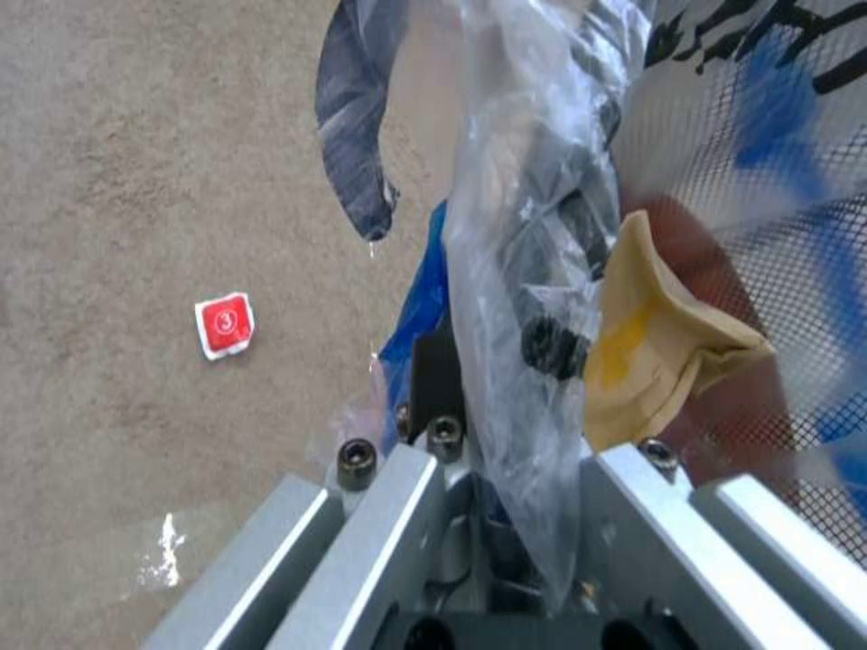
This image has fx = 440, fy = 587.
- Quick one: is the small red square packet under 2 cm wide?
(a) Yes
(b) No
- (b)
